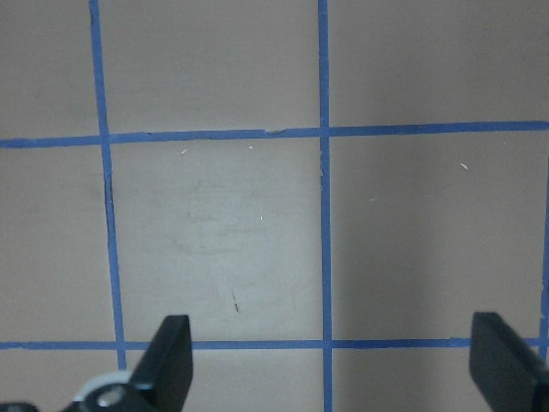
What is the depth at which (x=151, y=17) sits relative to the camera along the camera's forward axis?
0.49 meters

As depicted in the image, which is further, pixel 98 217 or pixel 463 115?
pixel 98 217

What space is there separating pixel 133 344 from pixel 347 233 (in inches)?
10.66

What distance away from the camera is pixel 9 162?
1.698 ft

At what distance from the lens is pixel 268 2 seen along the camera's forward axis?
478 mm

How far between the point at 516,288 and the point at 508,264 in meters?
0.03

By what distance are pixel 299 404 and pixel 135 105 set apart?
37.5 cm

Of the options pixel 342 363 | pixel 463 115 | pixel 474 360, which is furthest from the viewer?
pixel 342 363

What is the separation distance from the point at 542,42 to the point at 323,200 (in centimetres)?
27.9

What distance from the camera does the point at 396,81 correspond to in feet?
1.56

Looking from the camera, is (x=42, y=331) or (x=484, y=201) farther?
(x=42, y=331)

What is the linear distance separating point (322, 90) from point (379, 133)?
0.07 m

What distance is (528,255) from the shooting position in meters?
0.48

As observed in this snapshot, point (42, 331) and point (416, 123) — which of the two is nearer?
point (416, 123)

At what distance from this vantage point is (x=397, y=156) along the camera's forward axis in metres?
0.48

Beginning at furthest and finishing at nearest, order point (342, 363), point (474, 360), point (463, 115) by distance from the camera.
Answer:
point (342, 363), point (463, 115), point (474, 360)

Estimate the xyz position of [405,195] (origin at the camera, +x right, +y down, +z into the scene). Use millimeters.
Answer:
(139, -12, 487)

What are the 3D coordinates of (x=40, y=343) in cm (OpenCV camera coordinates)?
(-26.6, 15.7, 53.3)

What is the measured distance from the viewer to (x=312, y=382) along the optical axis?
0.51 metres

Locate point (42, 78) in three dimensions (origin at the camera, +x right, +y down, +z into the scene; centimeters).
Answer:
(-24.9, -13.7, 50.6)

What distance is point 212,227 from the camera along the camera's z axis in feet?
1.66

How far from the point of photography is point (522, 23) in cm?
46.4

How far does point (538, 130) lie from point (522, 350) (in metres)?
0.44
